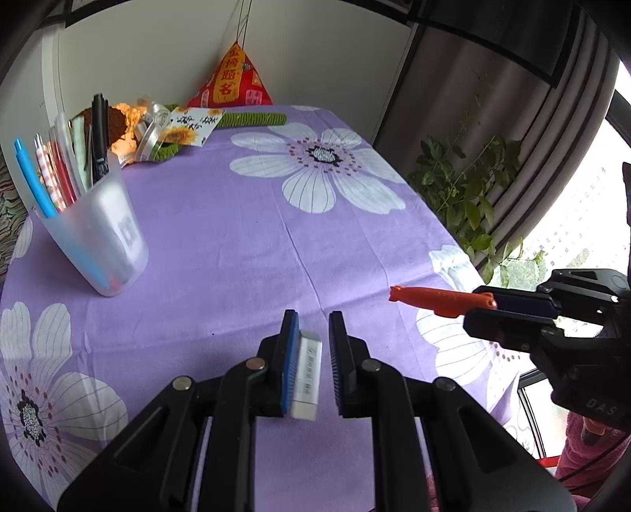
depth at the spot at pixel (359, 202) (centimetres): 27.7
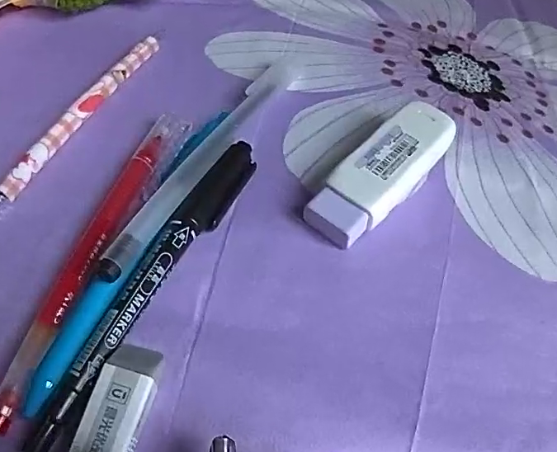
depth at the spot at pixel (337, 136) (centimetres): 21.6
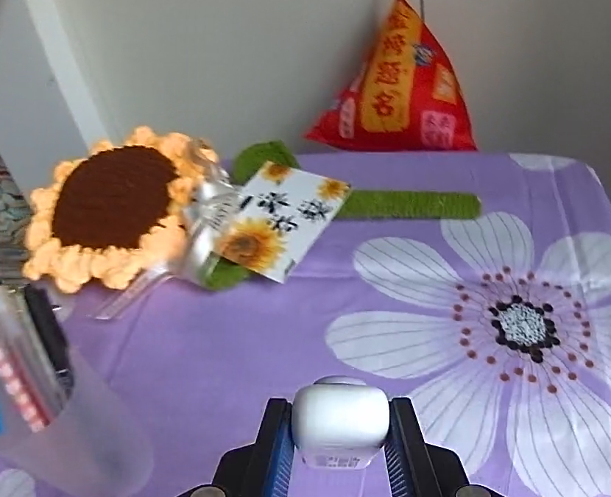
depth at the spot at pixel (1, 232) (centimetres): 103.7
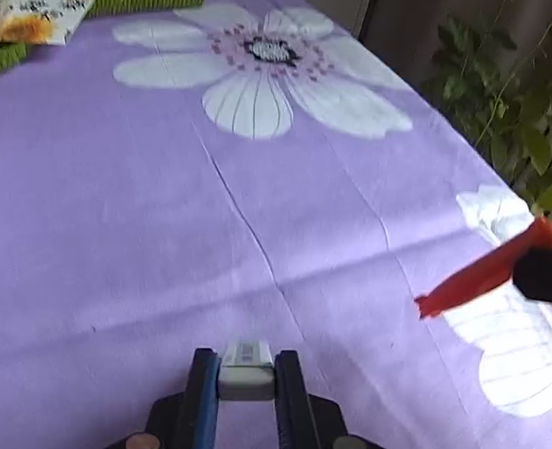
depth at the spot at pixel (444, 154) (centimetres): 29.9
